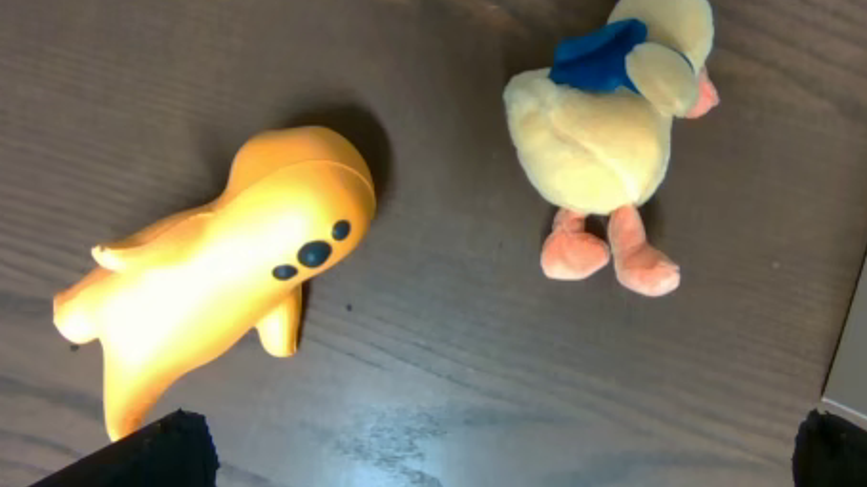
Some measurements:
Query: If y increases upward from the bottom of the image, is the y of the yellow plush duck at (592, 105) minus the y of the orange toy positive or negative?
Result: positive
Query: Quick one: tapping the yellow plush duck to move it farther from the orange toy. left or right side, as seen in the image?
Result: left
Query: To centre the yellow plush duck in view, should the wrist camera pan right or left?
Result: right
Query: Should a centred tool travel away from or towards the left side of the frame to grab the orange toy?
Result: towards
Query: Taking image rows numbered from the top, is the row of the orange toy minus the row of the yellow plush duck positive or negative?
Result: positive
